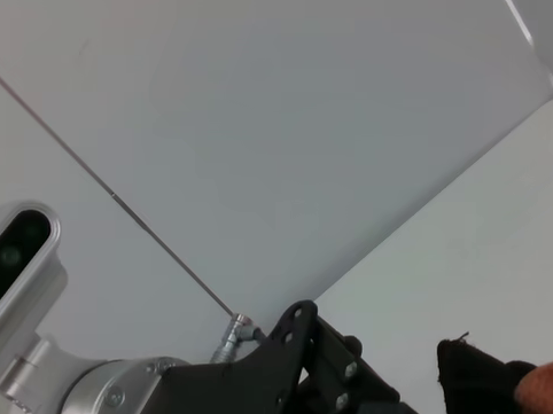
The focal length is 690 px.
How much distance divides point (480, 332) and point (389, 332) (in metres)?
0.089

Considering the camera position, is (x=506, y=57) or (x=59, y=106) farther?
(x=506, y=57)

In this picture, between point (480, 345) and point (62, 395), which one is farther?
point (480, 345)

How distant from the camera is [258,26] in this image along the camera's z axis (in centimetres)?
61.2

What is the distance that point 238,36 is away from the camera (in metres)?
0.609

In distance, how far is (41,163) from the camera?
59.4cm

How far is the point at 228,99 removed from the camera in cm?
62.4

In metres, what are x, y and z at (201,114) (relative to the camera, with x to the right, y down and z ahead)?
(-0.067, -0.083, 0.621)

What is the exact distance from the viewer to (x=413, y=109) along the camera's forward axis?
2.243ft

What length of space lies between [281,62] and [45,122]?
0.210 metres

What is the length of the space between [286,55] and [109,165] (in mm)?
185

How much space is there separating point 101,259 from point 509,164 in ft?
1.308

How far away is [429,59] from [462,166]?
12.0cm

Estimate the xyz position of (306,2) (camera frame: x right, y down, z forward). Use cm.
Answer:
(2.7, -18.0, 61.9)

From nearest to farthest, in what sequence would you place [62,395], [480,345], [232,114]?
[62,395], [480,345], [232,114]

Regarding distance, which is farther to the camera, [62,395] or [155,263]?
[155,263]

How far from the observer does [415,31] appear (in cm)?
65.9

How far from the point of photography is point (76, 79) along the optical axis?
58.1 cm

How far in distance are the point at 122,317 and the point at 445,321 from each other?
0.299m

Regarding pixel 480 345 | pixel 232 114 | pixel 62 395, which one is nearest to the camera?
pixel 62 395

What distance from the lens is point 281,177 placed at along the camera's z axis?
2.173ft

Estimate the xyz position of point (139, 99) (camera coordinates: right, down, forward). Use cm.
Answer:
(-11.7, -9.2, 60.1)

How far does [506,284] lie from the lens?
1.809 feet
